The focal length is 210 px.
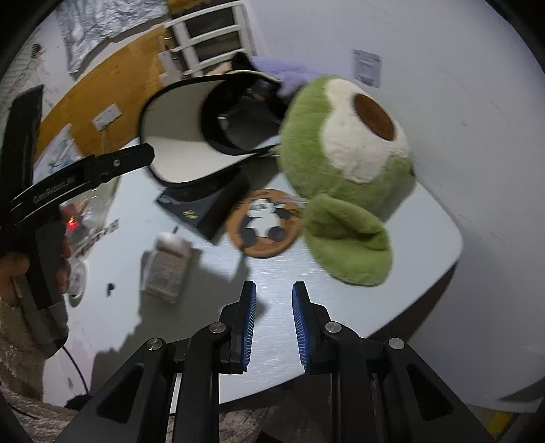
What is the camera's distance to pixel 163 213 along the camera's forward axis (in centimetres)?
31.4

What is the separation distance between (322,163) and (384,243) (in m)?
0.105

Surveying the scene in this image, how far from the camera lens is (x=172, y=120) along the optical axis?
0.244 m

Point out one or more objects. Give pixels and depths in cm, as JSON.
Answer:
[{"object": "panda", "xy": [265, 223], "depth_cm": 25.8}, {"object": "green plush avocado toy", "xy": [344, 159], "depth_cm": 17.7}]

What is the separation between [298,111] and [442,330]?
46.6cm

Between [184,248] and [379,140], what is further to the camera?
[184,248]

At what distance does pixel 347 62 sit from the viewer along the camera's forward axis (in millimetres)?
239

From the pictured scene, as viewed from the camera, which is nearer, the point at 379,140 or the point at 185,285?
the point at 379,140

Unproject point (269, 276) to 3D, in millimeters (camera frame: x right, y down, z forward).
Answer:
(-6, 47, 235)

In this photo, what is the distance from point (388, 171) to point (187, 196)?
244 millimetres

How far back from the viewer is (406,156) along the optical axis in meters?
0.203

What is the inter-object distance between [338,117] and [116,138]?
1273 mm

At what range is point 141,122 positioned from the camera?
213 millimetres

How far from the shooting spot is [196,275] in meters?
0.251

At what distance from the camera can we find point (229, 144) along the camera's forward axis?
31.8cm

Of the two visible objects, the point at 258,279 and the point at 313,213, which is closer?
the point at 313,213

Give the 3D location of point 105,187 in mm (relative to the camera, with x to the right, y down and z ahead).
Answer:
(-378, -103, 345)

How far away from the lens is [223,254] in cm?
25.9
